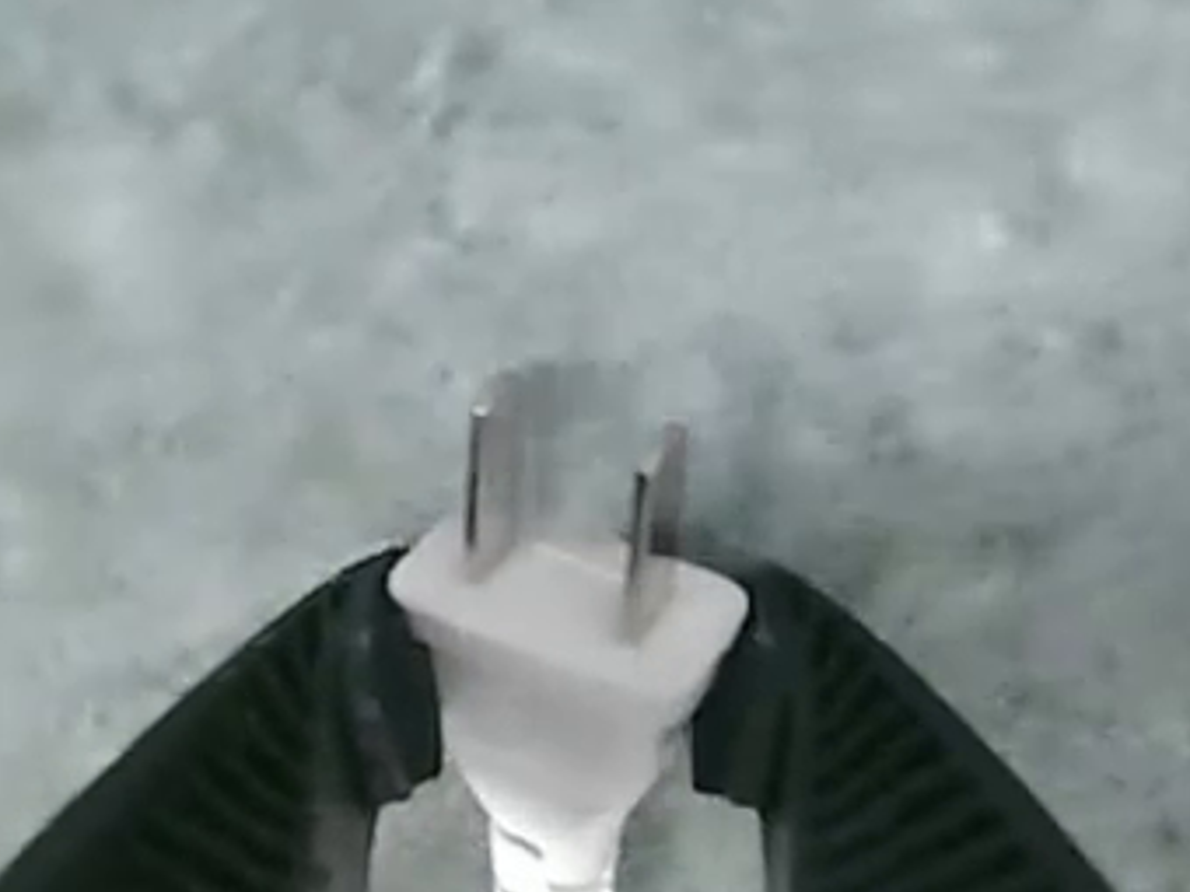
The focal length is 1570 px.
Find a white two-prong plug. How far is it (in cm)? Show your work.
Location: (579, 648)
Opposite edges: (404, 608), (680, 728)
Apparent span = sqrt((680 - 404)^2 + (728 - 608)^2) = 301 px
Actual span ≈ 2.2 cm
Distance = focal length * actual span / apparent span = 1570 * 2.2 / 301 = 11.5 cm
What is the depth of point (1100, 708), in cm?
12.3
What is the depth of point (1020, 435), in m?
0.113
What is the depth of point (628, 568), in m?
0.114
